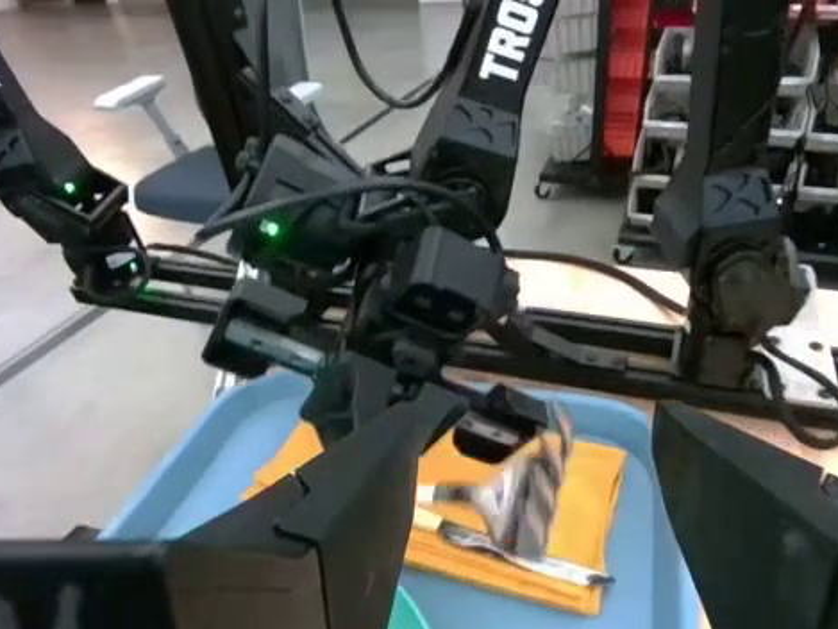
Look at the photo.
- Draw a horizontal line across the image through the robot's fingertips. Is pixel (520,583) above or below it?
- Below.
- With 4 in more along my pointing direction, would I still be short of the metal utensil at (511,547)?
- Yes.
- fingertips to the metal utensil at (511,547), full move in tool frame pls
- Right 0.4 in / down 7.3 in / forward 6.9 in.
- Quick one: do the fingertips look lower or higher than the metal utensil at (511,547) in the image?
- Higher.
